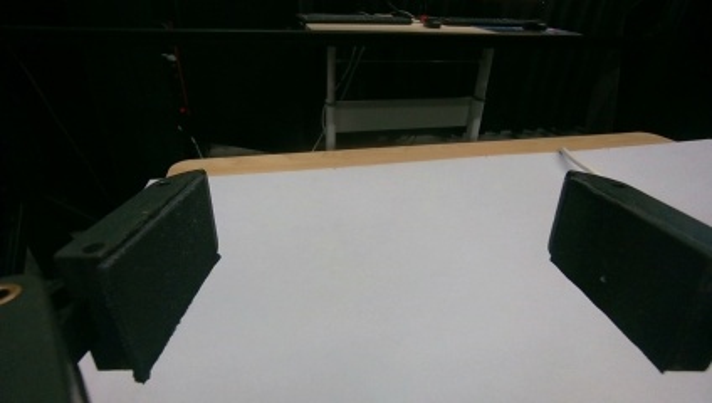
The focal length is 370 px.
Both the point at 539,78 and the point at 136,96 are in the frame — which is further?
the point at 539,78

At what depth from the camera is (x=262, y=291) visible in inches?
10.03

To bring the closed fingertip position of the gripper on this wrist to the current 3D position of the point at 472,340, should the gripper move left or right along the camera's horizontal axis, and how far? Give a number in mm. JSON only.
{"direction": "right", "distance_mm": 62}

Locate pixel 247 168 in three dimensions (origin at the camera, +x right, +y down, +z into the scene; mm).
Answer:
(-139, -42, 467)

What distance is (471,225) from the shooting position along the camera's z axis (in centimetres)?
33.9

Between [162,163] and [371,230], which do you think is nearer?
[371,230]

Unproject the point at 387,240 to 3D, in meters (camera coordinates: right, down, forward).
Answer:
(0.026, 0.034, 0.314)

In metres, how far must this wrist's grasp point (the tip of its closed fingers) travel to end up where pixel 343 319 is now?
0.145

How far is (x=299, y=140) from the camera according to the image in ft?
6.203

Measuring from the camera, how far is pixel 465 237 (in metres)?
0.322

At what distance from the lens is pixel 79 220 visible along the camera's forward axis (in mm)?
1134

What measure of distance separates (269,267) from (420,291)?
0.114 m

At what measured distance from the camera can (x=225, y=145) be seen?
1.863 metres

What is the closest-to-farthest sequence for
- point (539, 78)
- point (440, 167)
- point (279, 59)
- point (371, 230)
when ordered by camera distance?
point (371, 230) → point (440, 167) → point (279, 59) → point (539, 78)

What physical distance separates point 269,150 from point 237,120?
0.700 ft

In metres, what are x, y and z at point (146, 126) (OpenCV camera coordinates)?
(-0.764, -0.274, 1.322)

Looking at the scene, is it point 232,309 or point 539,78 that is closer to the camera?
point 232,309

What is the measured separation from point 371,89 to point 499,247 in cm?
183.3

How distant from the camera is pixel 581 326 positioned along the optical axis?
0.234m

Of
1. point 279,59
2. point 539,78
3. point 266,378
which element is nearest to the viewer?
point 266,378

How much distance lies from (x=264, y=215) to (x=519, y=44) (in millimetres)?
1072

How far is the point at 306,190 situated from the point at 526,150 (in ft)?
1.153

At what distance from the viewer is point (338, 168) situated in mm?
445

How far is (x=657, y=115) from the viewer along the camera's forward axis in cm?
101.5

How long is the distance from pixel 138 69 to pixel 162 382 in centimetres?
134.3

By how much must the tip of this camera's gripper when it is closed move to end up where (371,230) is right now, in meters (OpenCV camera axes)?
(0.004, 0.024, 0.215)

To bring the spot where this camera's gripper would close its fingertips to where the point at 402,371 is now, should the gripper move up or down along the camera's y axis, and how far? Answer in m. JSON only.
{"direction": "down", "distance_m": 0.093}
